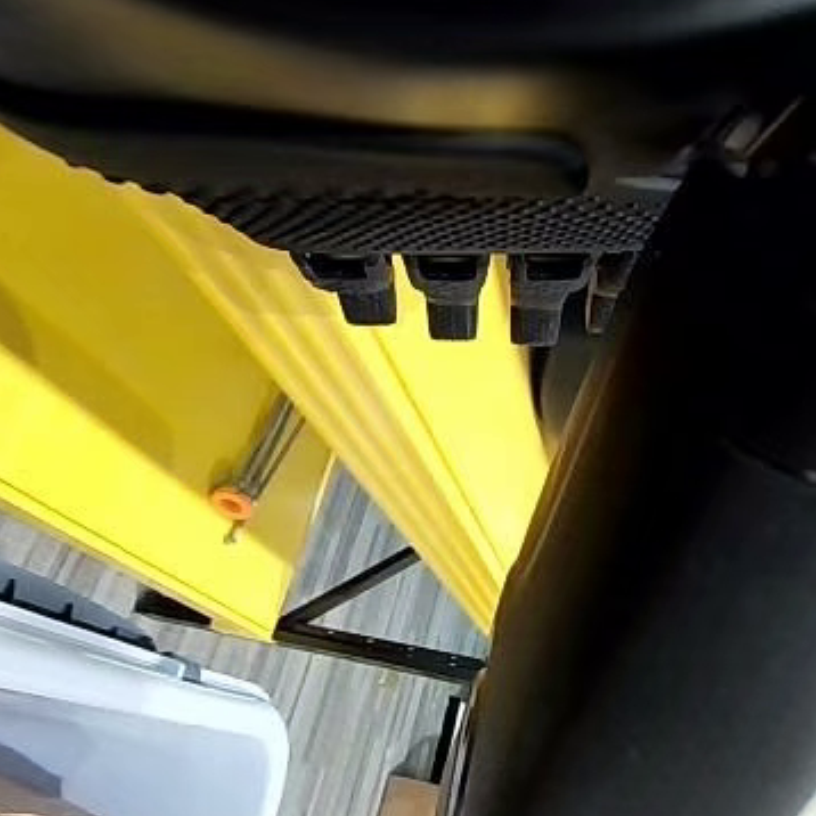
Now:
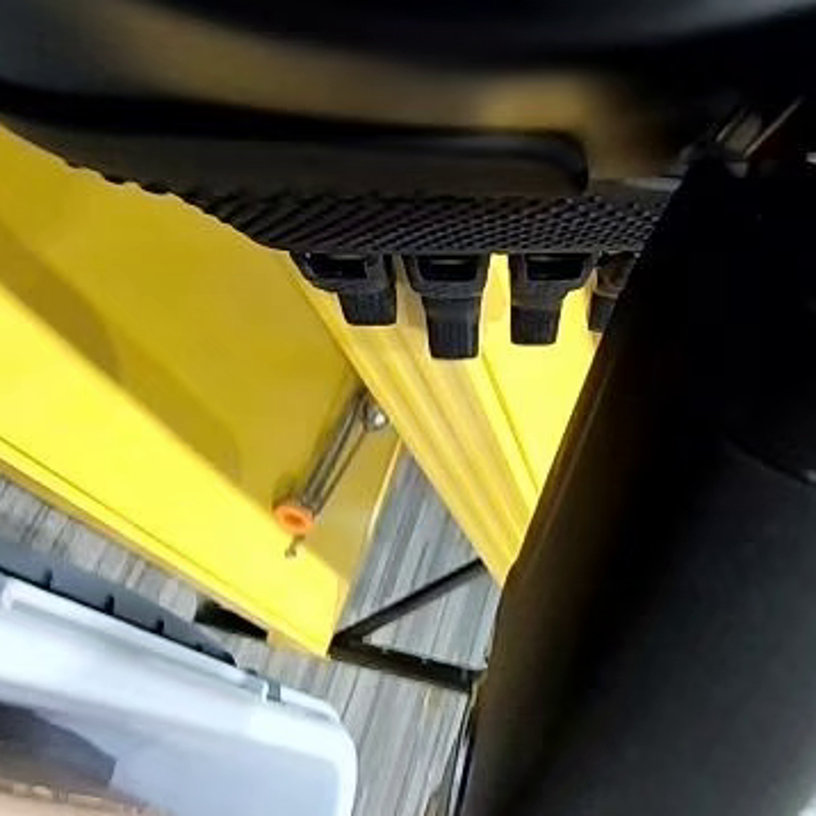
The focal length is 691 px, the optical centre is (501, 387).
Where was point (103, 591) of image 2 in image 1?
[4, 576]
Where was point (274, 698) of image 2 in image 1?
[192, 679]
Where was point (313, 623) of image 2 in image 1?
[256, 607]
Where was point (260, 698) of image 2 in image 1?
[175, 679]
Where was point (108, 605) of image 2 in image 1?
[7, 590]
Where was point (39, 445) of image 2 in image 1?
out of view
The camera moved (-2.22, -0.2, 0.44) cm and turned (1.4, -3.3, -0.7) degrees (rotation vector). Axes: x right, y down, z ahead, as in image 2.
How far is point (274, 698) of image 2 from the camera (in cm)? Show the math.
Same point in image 1: (192, 679)
Lens distortion: small
Corrected for the turn = (192, 679) rotated by (-1.4, 3.3, 0.7) degrees = (232, 688)
Parallax in x = 232 - 274 = -42 px
Pixels from centre = 232 - 501 = -269 px
Depth = (focal length * move right - pixels from centre * move ahead) / parallax = (691 * (-2.22) - (-269) * 0.44) / (-42) = (-1534.02 - (-118.36)) / (-42) = -1415.66 / (-42) = 33.7 cm
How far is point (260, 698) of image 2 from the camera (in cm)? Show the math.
Same point in image 1: (175, 679)
Lens distortion: small
Corrected for the turn = (175, 679) rotated by (-1.4, 3.3, 0.7) degrees = (216, 688)
Parallax in x = 216 - 260 = -44 px
Pixels from centre = 216 - 501 = -285 px
Depth = (focal length * move right - pixels from centre * move ahead) / parallax = (691 * (-2.22) - (-285) * 0.44) / (-44) = (-1534.02 - (-125.4)) / (-44) = -1408.62 / (-44) = 32.0 cm
